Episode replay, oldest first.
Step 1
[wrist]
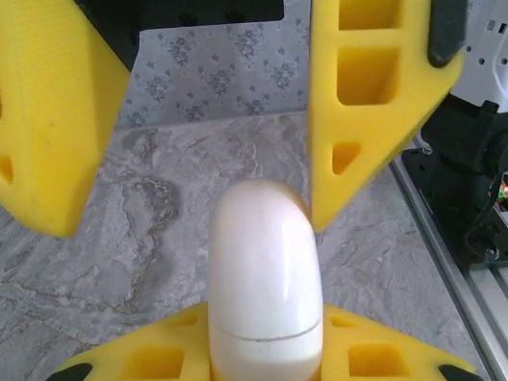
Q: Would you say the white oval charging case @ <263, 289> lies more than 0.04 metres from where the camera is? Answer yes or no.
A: yes
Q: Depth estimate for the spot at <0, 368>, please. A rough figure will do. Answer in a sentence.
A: The spot at <0, 368> sits about 0.36 metres away.
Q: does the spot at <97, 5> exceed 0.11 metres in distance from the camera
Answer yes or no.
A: no
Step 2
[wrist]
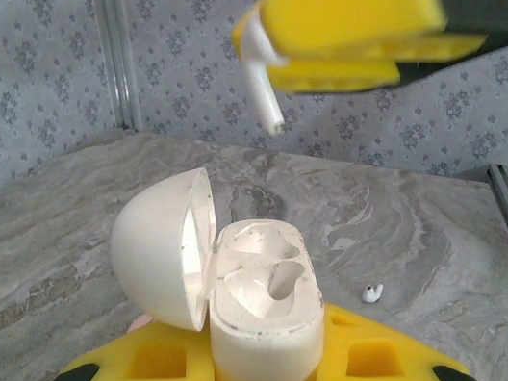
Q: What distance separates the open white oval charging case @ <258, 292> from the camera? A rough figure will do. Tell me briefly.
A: Looks like 0.06 metres.
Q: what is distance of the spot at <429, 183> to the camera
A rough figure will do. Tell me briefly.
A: Somewhere near 0.59 metres.
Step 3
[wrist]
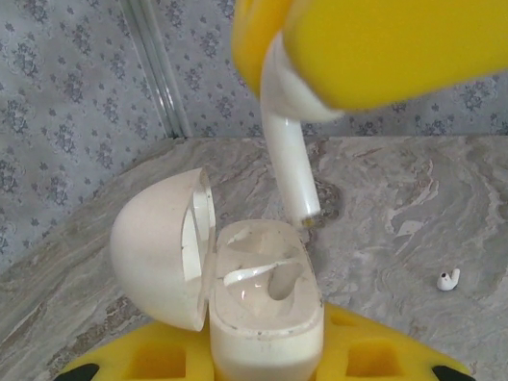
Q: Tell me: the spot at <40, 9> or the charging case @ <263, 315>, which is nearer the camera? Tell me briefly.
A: The charging case @ <263, 315>, I think.
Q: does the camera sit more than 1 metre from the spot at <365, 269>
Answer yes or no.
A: no
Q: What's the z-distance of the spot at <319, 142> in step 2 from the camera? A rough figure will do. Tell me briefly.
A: 0.71 metres from the camera.
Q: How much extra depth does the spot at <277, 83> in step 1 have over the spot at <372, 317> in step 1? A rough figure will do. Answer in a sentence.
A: The spot at <277, 83> in step 1 is farther by 0.32 metres.
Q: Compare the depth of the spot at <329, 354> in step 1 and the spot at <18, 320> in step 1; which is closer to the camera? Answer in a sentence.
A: It looks like the spot at <329, 354> in step 1 is nearer.
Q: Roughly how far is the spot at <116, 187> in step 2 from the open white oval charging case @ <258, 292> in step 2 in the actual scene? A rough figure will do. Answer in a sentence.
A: I get 0.55 metres.
